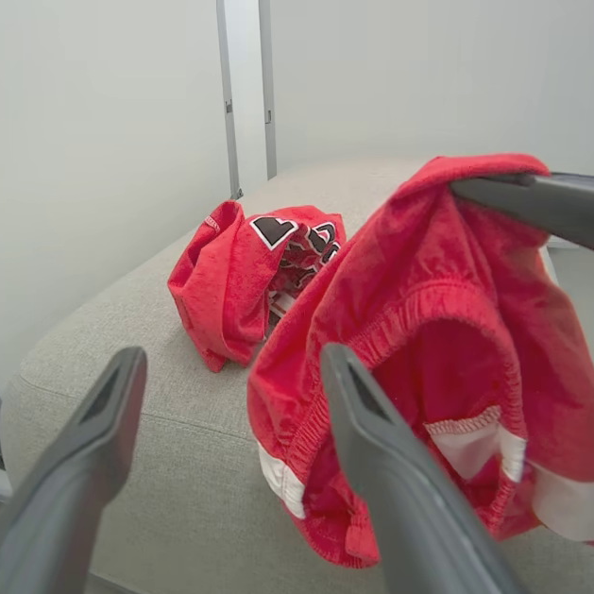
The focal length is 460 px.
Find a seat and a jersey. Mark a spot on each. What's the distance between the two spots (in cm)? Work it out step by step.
Seat: at (171, 473), depth ~ 37.3 cm
Jersey: at (246, 274), depth ~ 36.5 cm
Gap in the image plane ~ 17.2 cm
Depth gap = 37.3 - 36.5 = 0.8 cm
Straight-line distance = sqrt(gap in the image plane**2 + depth gap**2) = sqrt(17.2**2 + 0.8**2) = 17.2 cm
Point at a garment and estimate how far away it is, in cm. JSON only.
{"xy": [445, 378], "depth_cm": 19.2}
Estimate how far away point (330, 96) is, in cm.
126.5
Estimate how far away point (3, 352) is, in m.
0.760
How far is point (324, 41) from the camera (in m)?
1.202
